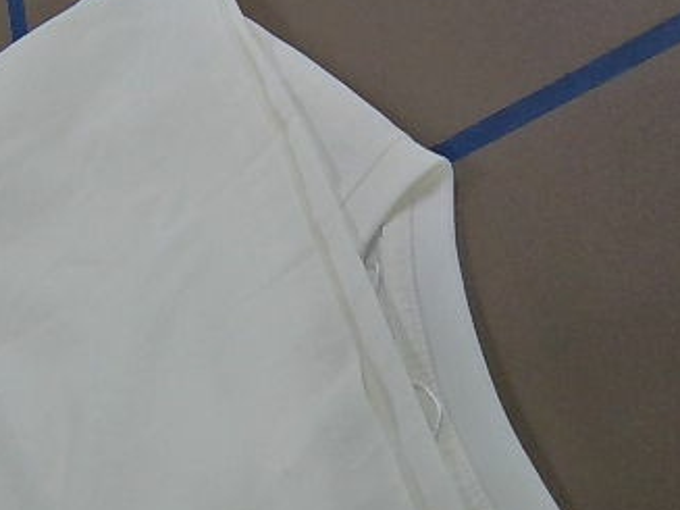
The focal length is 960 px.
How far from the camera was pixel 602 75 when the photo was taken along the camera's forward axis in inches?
13.01

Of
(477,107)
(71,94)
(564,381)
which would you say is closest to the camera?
(564,381)

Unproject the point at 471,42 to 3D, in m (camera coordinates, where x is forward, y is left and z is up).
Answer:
(0.361, -0.049, 0.079)

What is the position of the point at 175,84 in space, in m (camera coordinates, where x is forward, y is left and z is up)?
(0.425, 0.072, 0.074)

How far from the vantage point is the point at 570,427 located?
0.296 m

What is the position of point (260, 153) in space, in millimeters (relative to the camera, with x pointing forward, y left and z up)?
(388, 32, 41)

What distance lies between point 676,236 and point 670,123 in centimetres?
3.9

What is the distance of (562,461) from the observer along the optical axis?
293 mm

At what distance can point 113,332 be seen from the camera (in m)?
0.396

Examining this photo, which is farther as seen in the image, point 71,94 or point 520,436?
point 71,94

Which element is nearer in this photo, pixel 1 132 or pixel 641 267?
pixel 641 267

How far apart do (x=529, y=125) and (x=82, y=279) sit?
0.658ft

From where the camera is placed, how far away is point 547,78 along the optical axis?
0.340 meters

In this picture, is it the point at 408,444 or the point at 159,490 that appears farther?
the point at 159,490

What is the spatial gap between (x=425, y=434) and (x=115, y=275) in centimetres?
16.1

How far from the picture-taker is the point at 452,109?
1.166 feet

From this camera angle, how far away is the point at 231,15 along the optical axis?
1.387 ft

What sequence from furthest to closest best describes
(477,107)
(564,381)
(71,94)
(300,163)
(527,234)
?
(71,94) > (300,163) > (477,107) > (527,234) > (564,381)

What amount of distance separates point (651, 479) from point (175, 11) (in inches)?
11.47

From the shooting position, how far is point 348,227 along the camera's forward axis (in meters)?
0.355

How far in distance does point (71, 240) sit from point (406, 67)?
166 mm

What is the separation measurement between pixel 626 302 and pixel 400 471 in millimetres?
91

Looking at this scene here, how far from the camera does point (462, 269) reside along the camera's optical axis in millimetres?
332
